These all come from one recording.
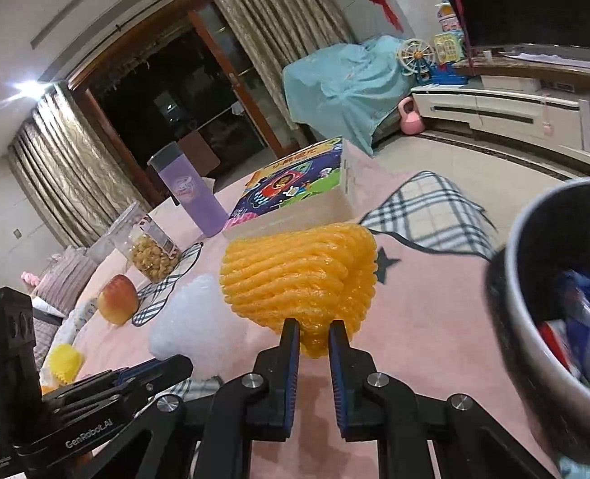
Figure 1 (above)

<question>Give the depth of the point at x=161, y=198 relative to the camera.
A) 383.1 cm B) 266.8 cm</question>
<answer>B</answer>
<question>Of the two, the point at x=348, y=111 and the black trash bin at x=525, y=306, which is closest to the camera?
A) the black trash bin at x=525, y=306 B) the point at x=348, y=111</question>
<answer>A</answer>
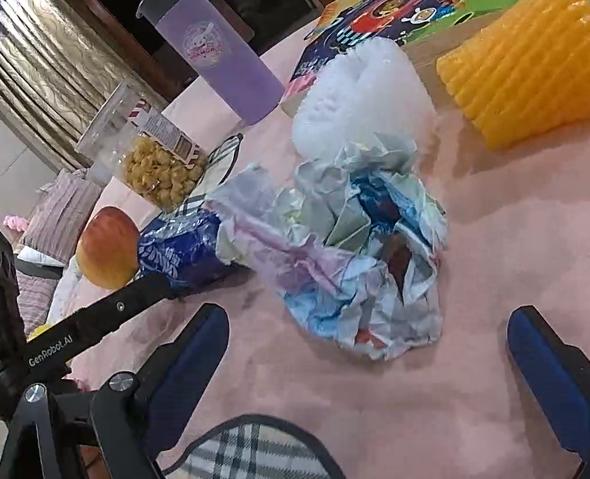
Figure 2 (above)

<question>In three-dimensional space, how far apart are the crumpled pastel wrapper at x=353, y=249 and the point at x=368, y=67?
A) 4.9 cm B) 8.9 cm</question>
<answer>B</answer>
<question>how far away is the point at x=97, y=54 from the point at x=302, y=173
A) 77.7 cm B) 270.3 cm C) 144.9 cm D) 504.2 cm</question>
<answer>B</answer>
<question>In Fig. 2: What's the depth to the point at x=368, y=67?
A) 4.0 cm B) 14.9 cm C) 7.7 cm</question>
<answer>B</answer>
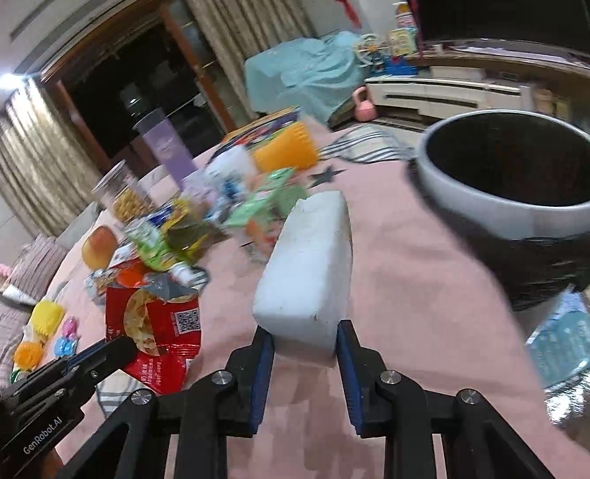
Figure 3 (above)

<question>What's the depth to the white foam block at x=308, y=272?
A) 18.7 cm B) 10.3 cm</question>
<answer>B</answer>
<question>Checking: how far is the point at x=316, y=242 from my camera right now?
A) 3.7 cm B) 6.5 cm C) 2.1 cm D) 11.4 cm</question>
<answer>D</answer>
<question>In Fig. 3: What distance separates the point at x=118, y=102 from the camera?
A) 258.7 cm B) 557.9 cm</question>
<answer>A</answer>
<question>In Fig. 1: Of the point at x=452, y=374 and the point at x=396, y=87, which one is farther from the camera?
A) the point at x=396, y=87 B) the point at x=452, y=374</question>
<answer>A</answer>
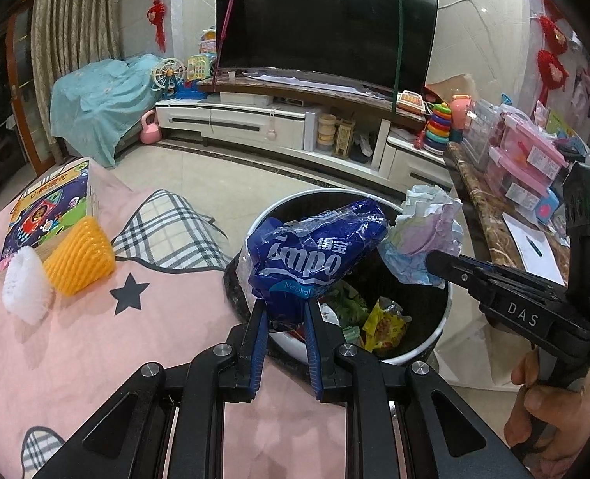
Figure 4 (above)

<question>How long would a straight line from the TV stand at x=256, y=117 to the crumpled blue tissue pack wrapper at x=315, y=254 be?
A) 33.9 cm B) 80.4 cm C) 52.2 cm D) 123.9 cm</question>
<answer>D</answer>
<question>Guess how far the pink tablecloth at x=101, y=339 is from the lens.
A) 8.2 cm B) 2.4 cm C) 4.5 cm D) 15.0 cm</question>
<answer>D</answer>
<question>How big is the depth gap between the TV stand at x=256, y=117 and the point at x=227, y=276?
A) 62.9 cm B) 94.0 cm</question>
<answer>B</answer>
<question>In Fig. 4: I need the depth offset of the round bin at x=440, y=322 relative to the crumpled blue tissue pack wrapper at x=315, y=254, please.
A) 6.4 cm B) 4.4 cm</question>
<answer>B</answer>
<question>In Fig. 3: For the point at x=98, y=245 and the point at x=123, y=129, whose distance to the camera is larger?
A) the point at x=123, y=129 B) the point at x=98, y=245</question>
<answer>A</answer>
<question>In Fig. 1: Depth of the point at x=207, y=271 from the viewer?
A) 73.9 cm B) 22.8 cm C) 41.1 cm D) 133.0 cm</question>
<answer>C</answer>
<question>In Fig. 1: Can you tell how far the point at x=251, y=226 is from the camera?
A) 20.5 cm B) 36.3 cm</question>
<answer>B</answer>
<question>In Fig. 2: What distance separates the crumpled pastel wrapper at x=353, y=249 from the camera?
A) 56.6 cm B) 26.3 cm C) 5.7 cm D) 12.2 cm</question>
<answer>D</answer>
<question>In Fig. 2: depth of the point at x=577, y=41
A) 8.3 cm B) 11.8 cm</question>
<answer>A</answer>
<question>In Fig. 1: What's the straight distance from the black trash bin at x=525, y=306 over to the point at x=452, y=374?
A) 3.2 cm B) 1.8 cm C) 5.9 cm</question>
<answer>C</answer>
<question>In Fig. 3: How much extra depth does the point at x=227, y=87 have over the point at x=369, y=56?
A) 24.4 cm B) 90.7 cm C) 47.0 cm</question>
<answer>B</answer>
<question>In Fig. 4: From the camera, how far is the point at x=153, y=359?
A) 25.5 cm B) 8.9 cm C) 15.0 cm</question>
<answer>C</answer>
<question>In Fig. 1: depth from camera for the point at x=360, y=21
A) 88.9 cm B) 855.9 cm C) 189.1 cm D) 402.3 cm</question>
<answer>C</answer>
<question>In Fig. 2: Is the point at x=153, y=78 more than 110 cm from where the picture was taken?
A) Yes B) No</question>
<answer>A</answer>
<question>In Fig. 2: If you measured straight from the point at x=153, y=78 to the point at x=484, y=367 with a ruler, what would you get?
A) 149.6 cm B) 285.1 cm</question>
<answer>B</answer>
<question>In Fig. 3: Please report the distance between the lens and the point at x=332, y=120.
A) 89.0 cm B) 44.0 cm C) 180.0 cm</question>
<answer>C</answer>
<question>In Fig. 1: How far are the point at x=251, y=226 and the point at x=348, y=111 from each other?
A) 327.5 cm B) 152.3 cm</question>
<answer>B</answer>
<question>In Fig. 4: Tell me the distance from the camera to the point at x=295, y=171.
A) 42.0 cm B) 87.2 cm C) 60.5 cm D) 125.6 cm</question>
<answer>D</answer>
